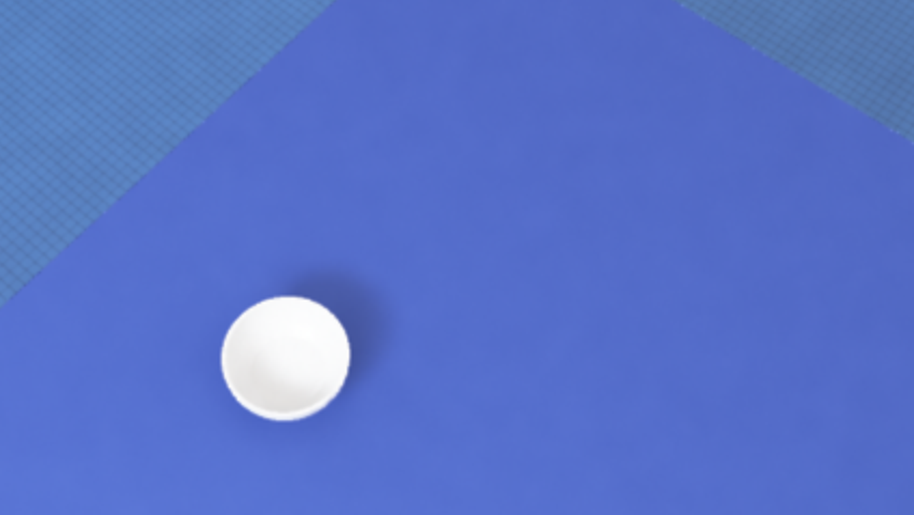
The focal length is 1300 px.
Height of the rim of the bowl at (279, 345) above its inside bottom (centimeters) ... 3.2
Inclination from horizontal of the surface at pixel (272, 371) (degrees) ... 0
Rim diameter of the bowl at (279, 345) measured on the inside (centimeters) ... 9.6
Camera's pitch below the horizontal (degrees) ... 63
